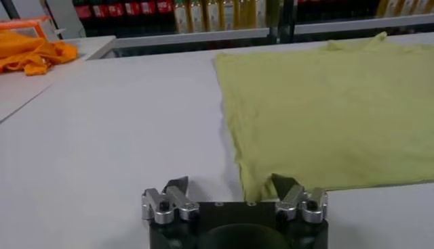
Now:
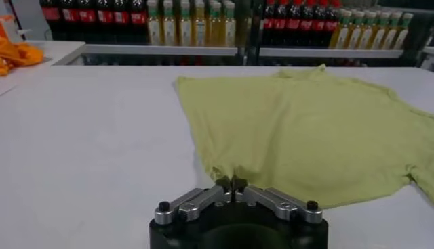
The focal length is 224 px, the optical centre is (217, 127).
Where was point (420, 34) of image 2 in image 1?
out of view
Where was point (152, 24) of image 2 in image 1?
[179, 11]
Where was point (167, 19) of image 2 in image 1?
[194, 4]
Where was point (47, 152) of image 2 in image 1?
[82, 147]
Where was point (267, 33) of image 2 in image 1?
[302, 8]
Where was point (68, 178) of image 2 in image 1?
[104, 174]
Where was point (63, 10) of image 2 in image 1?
[93, 7]
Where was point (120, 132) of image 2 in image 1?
[154, 123]
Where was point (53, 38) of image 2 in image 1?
[86, 36]
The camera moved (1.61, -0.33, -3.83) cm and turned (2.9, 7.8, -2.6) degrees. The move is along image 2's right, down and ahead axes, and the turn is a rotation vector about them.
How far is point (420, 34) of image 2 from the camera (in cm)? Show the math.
Same point in image 1: out of view, so can't triangulate
Depth ≈ 119.3 cm
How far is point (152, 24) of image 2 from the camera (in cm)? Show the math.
Same point in image 1: (179, 11)
Lens distortion: small
Without the rotation = (179, 11) rotated by (-2.9, -7.8, 2.6) degrees = (153, 19)
Shift in y = 19 - 24 = -5 px, too small to triangulate
Depth ≈ 102.0 cm
